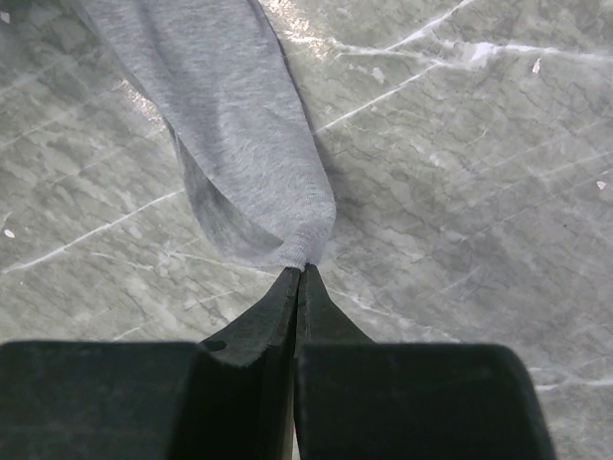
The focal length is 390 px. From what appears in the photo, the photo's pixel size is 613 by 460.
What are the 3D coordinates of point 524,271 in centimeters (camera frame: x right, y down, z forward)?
(13.3, 2.5, 23.5)

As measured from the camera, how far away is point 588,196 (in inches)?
8.56

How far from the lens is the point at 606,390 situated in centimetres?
24.9

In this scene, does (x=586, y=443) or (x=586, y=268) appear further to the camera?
(x=586, y=443)

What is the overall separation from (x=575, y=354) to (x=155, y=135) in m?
0.300

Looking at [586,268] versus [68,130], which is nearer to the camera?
[586,268]

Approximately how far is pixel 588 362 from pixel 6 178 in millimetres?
405

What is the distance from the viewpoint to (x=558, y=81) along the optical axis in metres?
0.204

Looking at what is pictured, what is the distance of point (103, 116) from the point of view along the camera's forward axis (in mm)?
245

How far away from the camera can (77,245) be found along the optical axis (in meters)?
0.275

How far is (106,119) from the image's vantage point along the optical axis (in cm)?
24.6

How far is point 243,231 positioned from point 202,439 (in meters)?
0.217

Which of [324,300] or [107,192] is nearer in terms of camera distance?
[324,300]

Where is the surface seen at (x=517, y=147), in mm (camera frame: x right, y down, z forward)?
(119, -47, 216)

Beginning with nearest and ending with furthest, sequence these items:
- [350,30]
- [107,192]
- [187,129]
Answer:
1. [350,30]
2. [187,129]
3. [107,192]

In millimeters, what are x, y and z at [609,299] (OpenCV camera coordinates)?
(185, 42, 232)

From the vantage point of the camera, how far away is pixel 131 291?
279 mm

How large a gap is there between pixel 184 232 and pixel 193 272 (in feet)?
0.093

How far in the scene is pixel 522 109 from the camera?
210 mm

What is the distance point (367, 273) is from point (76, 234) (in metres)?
0.201

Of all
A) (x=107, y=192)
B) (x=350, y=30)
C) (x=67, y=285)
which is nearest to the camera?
(x=350, y=30)

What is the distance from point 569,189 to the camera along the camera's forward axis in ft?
0.715

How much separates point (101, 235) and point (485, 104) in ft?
0.843
